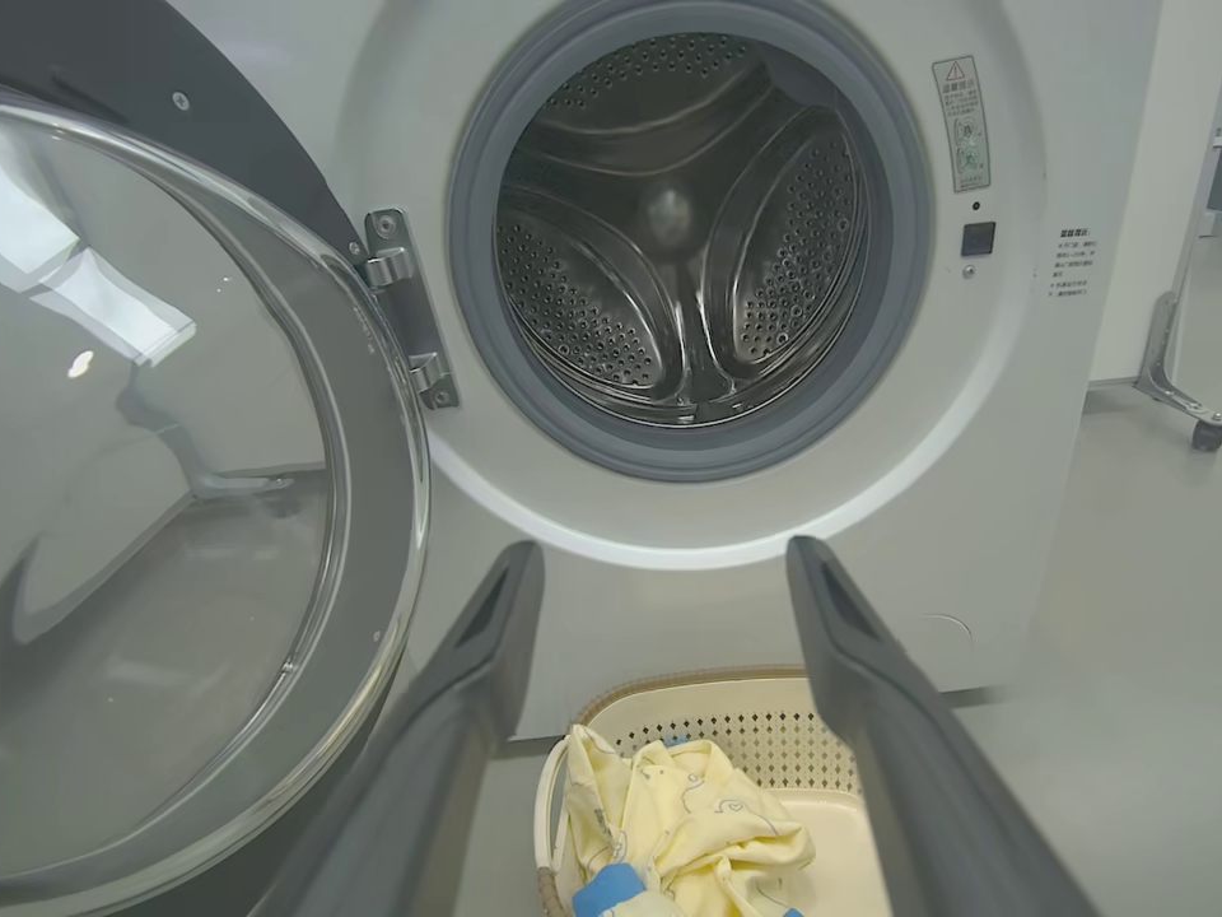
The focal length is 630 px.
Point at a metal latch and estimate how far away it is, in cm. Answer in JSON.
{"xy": [390, 269], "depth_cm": 40.9}
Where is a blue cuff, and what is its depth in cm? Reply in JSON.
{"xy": [610, 880], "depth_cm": 39.9}
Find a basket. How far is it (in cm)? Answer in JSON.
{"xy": [746, 711], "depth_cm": 53.1}
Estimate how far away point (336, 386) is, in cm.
31.6
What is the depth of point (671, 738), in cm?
53.5
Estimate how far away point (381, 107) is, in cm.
38.5
